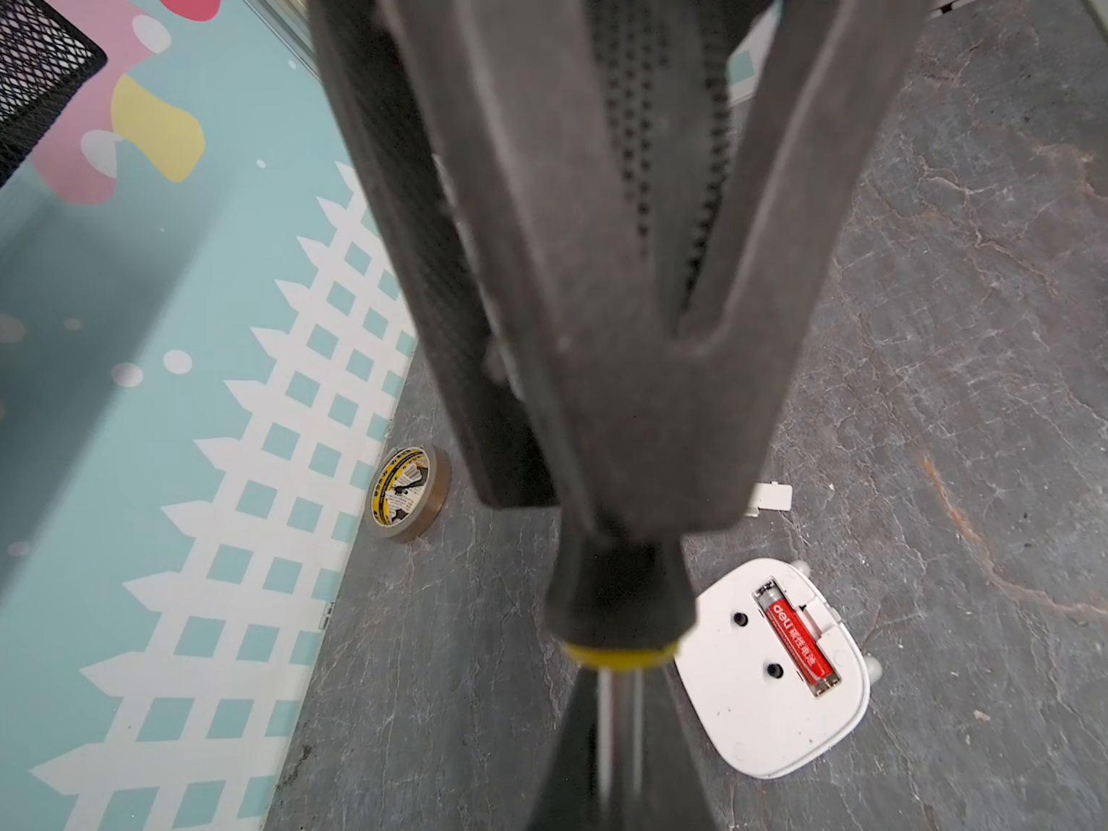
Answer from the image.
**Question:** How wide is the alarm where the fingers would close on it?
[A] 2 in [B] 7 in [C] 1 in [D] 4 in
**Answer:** [D]

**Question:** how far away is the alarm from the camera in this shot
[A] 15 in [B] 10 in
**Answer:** [B]

